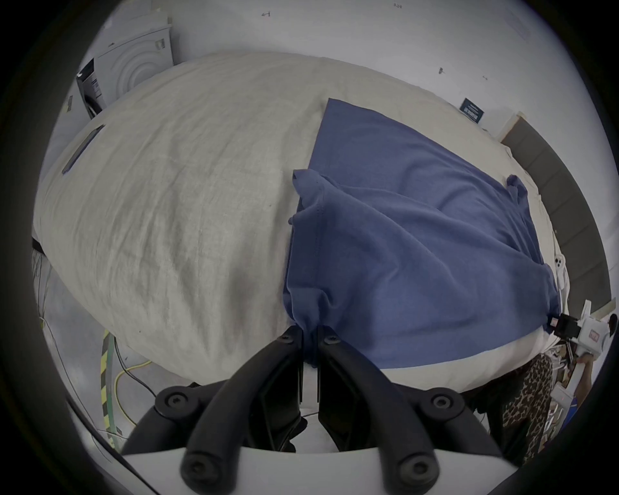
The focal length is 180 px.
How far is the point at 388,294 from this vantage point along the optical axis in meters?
0.13

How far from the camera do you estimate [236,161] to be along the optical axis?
0.508ft

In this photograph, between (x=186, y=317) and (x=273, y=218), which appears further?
(x=273, y=218)

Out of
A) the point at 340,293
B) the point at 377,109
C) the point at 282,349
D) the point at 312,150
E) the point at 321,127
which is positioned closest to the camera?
the point at 282,349

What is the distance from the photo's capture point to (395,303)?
0.432 ft

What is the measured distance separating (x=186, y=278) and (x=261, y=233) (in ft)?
0.21

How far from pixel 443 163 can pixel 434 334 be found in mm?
233

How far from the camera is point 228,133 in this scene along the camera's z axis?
0.17 metres

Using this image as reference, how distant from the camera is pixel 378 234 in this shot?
0.463ft

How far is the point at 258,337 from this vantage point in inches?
4.14

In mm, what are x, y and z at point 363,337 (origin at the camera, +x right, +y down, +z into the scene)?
(39, 66, 121)

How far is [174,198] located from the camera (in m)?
0.13

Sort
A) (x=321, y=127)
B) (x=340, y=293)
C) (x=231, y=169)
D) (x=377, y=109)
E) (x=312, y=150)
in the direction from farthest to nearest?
(x=377, y=109), (x=321, y=127), (x=312, y=150), (x=231, y=169), (x=340, y=293)

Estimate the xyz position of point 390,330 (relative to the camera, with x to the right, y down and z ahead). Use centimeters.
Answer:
(6.3, 6.5, 12.6)

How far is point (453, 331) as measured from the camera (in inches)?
5.34

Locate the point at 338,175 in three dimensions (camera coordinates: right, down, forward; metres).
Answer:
(0.028, -0.071, 0.167)

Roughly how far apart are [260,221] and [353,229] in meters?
0.07

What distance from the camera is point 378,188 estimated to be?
0.17m

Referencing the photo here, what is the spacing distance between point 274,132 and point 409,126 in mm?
250

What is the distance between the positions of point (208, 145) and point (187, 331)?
18.4 cm

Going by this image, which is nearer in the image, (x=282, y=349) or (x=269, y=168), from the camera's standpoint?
(x=282, y=349)

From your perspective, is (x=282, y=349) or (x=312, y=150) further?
(x=312, y=150)

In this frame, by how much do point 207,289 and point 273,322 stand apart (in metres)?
0.05
